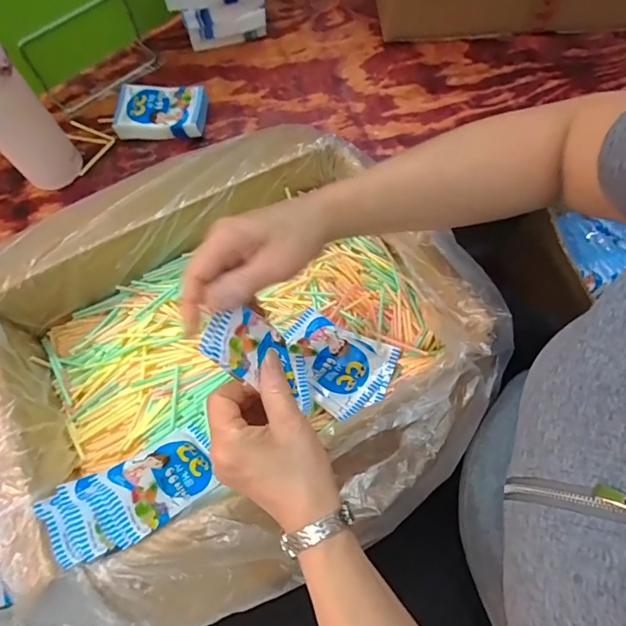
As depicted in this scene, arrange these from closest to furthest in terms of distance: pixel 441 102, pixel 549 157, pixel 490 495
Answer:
pixel 549 157 → pixel 490 495 → pixel 441 102

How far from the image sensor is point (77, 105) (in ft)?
2.008

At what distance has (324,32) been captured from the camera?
0.671 metres

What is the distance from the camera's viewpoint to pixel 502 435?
40.8 cm

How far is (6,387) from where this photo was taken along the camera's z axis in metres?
0.396

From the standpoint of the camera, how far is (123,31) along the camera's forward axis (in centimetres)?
65.6

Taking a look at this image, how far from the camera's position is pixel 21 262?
43.7 cm

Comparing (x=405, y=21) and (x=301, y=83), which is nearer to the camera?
(x=301, y=83)

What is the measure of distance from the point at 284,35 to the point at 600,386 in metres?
0.659

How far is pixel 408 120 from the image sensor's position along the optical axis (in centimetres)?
59.1

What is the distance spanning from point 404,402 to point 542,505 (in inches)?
5.60

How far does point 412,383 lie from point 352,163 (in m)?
0.246

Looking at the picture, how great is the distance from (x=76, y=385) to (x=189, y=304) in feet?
0.797

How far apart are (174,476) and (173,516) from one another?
0.116 ft

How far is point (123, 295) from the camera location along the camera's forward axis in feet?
1.690

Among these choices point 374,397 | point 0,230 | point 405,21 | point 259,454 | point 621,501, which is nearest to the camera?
point 621,501

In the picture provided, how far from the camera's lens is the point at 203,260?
312mm

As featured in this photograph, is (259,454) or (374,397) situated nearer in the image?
(259,454)

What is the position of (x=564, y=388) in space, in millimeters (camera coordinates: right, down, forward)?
(142, 43, 257)

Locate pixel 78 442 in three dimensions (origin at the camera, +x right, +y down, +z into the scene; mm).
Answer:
(-230, 127, 447)

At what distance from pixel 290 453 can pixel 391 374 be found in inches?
7.13

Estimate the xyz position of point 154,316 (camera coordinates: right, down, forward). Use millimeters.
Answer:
(-172, 4, 496)

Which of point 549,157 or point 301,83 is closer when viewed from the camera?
point 549,157
